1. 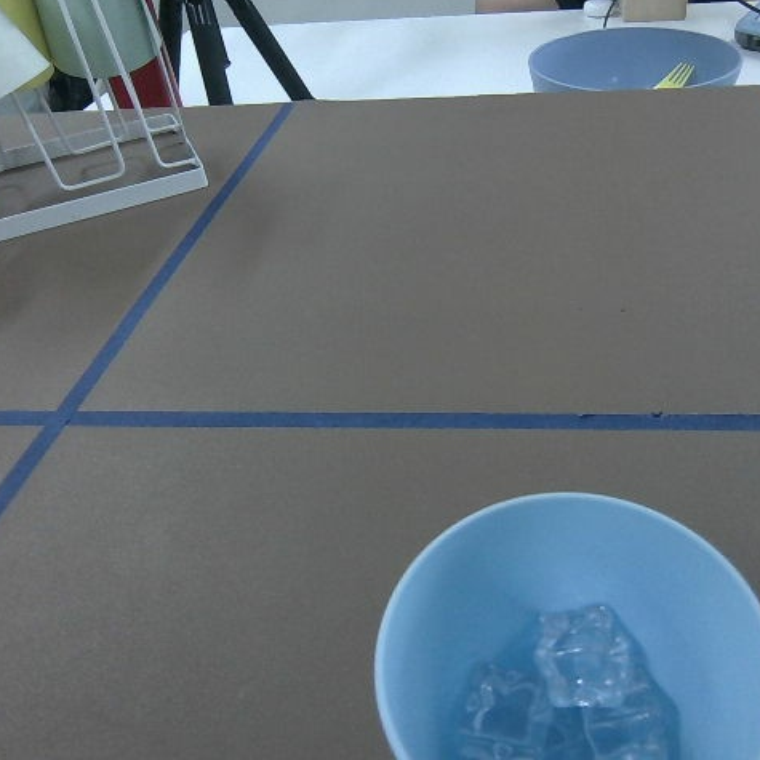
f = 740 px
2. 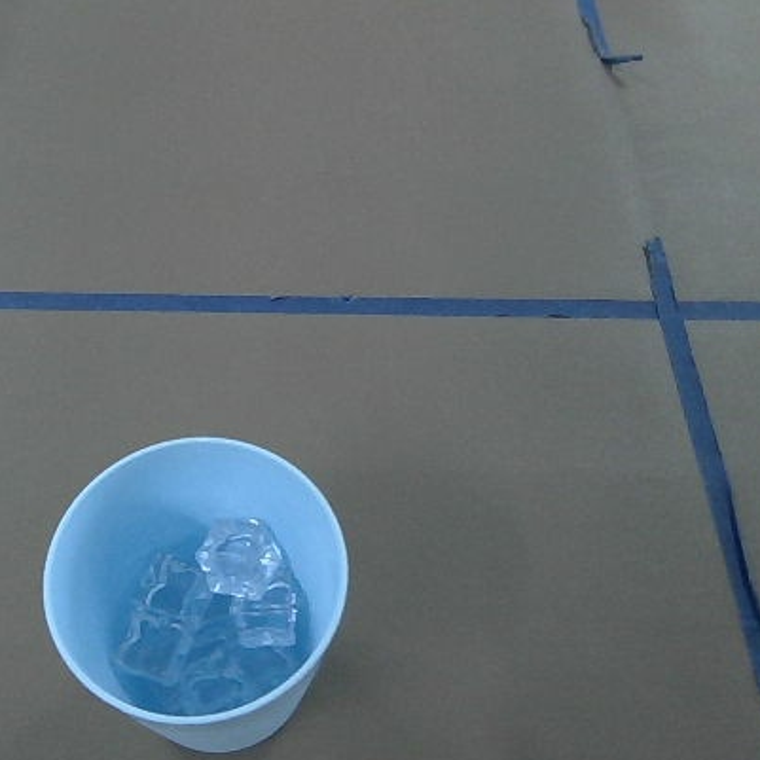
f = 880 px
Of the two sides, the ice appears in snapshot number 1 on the right.
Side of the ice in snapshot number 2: left.
